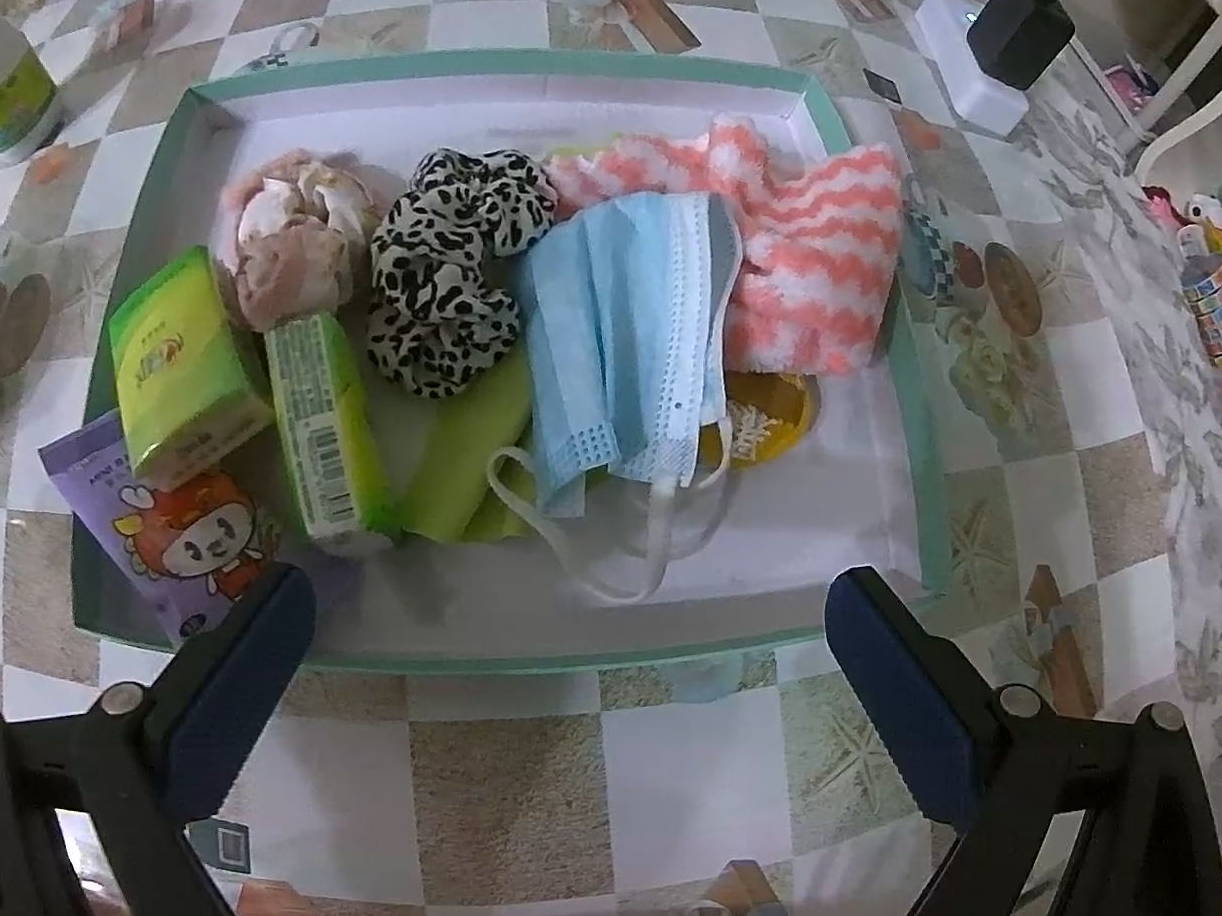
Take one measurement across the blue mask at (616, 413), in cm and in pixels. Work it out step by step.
Real size ~ 12.6 cm
Edge pixels: (592, 592), (647, 193)
Size in pixels = sqrt((647 - 592)**2 + (592 - 193)**2) = 403 px
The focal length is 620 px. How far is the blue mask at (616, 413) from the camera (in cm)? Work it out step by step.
Depth = focal length * real size / size in pixels = 620 * 12.6 / 403 = 19.4 cm
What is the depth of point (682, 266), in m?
0.171
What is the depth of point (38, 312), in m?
0.207
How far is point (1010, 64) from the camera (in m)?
0.258
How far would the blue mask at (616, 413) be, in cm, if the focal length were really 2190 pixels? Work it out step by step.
Depth = focal length * real size / size in pixels = 2190 * 12.6 / 403 = 68.5 cm
